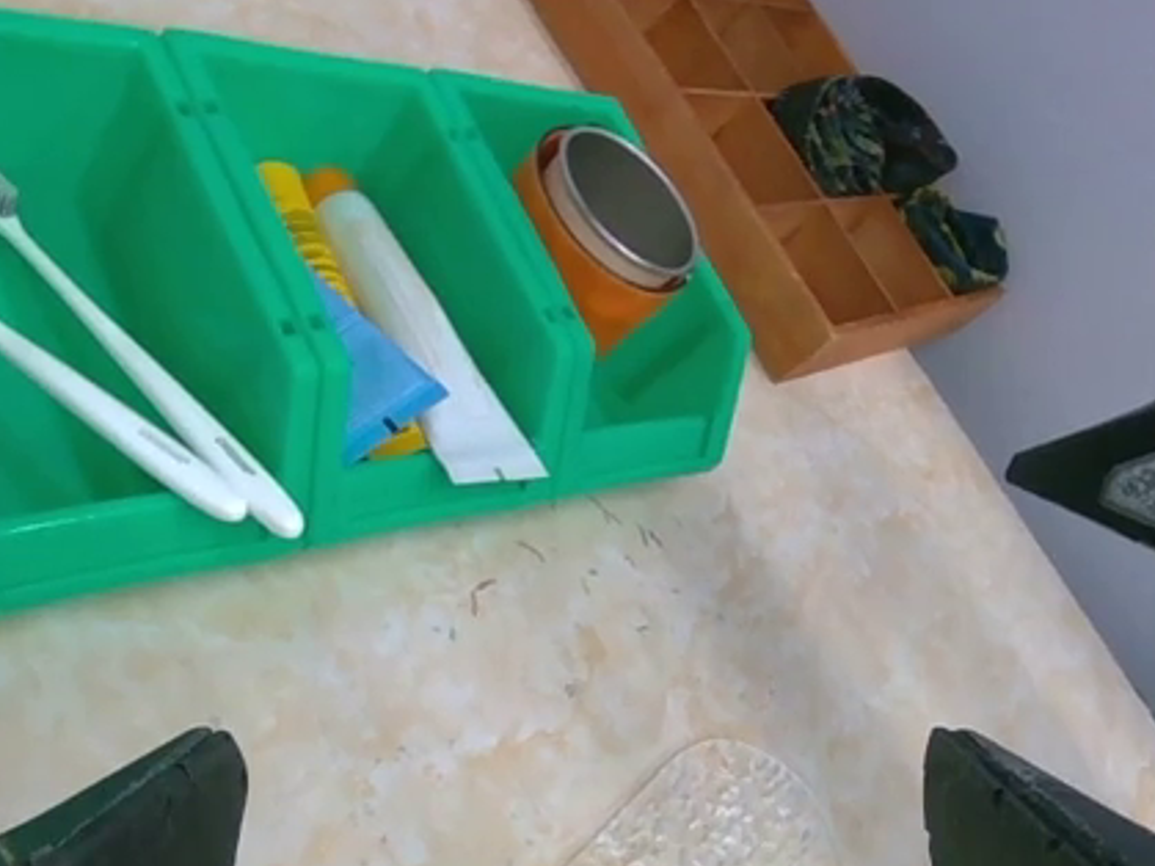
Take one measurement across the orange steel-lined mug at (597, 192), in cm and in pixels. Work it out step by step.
Physical size ≈ 8.8 cm
Edges: (566, 128), (657, 311)
Apparent size = √((657 - 566)² + (311 - 128)²) = 204 px
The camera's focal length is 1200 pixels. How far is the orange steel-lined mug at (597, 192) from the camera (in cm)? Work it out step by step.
Distance from the camera = focal length · physical size / apparent size = 1200 · 8.8 / 204 = 51.8 cm
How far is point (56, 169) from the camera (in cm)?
42.5
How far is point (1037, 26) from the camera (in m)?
0.798
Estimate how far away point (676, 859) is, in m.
0.488
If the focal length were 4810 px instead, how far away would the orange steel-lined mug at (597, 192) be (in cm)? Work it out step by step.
Distance from the camera = focal length · physical size / apparent size = 4810 · 8.8 / 204 = 207.5 cm
